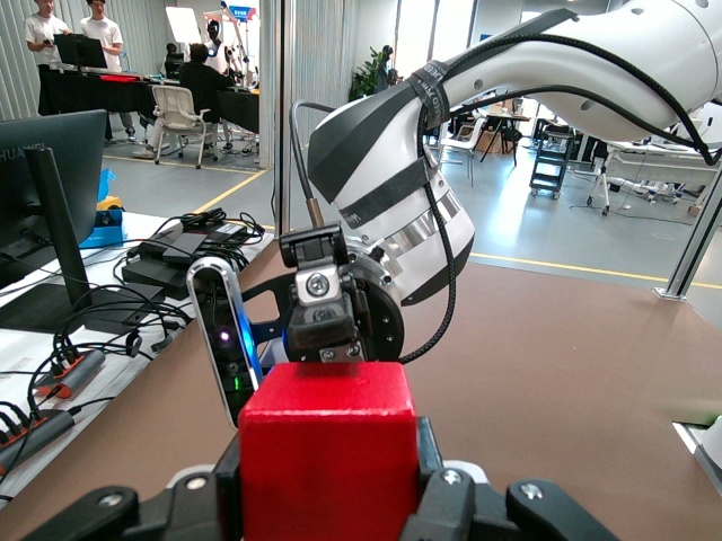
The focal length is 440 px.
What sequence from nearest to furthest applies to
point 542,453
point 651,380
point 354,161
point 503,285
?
point 354,161, point 542,453, point 651,380, point 503,285

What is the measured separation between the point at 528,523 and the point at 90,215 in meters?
1.254

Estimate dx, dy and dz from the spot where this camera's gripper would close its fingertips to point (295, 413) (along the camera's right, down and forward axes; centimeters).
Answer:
(-0.9, -2.5, -4.6)

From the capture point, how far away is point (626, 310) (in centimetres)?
115.3

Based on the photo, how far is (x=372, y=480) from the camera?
0.116 m

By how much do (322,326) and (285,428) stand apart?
4.9 cm

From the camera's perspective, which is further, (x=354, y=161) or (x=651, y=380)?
(x=651, y=380)

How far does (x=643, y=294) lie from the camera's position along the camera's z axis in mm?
1262

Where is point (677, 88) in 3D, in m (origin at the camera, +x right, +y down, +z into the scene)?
(0.270, -0.161, 0.374)

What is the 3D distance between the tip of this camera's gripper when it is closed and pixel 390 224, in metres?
0.246

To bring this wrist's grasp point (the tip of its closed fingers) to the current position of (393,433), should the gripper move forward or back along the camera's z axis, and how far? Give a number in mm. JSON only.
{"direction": "back", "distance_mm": 48}

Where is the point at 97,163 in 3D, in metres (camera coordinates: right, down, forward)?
(-0.649, -0.271, 1.054)

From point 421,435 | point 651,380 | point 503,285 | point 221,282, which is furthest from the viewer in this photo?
point 503,285

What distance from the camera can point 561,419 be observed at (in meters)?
0.753

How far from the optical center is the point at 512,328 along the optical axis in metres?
1.020

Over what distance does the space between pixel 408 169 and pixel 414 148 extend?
21mm

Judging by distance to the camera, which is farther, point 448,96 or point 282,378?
point 448,96

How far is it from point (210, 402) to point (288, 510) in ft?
2.162

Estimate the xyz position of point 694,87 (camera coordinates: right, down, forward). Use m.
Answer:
(0.286, -0.163, 0.376)

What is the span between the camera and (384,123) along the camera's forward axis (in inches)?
14.36

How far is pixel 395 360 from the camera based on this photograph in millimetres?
339

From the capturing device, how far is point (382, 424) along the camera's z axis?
11.7 cm

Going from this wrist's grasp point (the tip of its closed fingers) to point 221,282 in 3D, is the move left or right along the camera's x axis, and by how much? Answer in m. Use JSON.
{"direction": "left", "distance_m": 0.086}

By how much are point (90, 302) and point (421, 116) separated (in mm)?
868

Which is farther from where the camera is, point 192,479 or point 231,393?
point 231,393

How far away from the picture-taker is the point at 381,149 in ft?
1.195

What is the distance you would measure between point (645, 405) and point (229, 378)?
2.654ft
